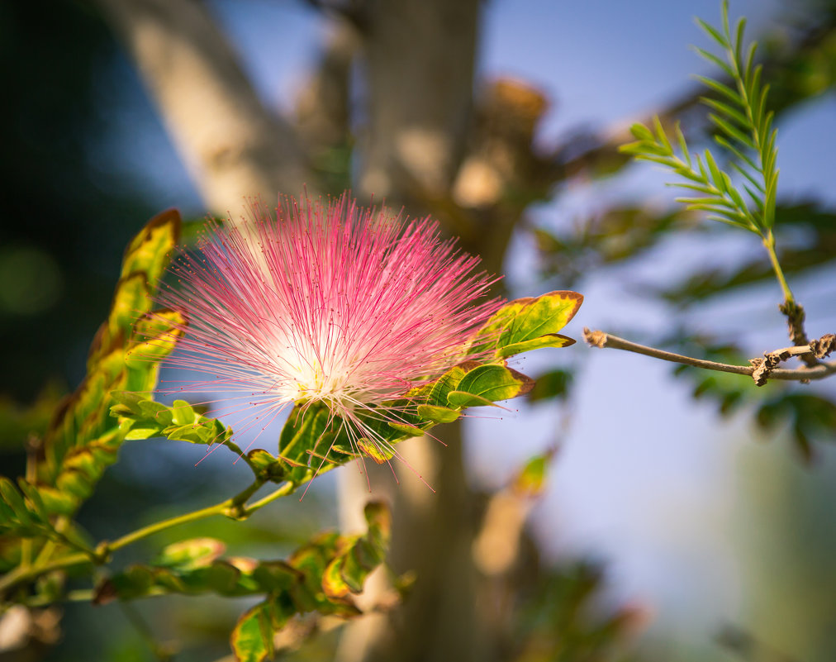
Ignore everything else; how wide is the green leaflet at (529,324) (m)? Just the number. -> 0.009
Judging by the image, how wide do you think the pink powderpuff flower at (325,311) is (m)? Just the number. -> 0.061
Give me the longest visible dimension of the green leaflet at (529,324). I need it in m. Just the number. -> 0.020
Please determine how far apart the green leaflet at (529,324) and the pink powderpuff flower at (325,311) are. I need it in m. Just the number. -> 0.036
